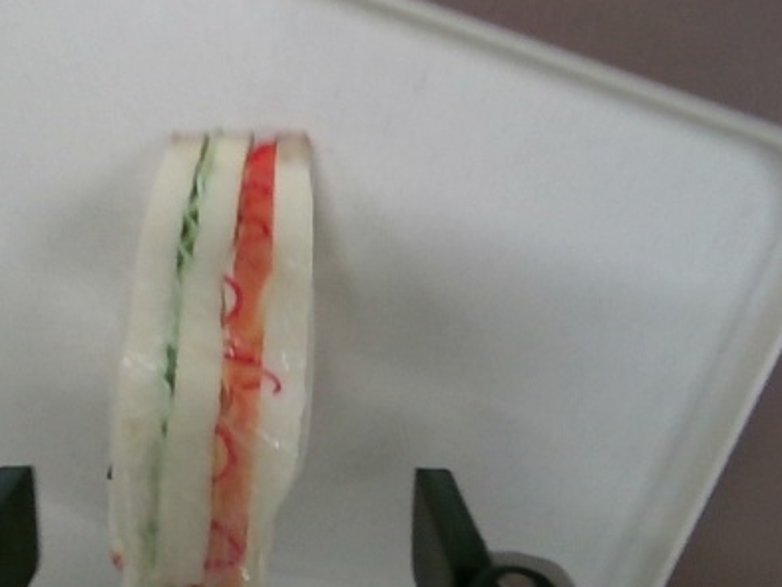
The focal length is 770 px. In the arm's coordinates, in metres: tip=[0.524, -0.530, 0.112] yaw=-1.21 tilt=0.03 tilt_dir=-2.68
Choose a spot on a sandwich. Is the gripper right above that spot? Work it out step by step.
Sandwich: pixel (213, 391)
Spot straight below the gripper: (241, 408)
Gap right in the picture ≈ -0.006 m
Gap up in the picture ≈ 0.006 m
Picture right, in the arm's axes = (cos(yaw), sin(yaw)) = (cos(-1.21), sin(-1.21)) = (0.353, -0.936)
Picture up, in the arm's axes = (-sin(yaw), cos(yaw)) = (0.936, 0.353)
Move = gap right × picture right + gap up × picture up = -0.006 × (0.353, -0.936) + 0.006 × (0.936, 0.353) = (0.003, 0.008) m
Target = tip + move = (0.524, -0.530) + (0.003, 0.008) = (0.527, -0.522) m
Distance to move = √(0.003² + 0.008²) = 0.009 m
Lined up (within 0.02 m)? 0.009 < 0.02, so yes
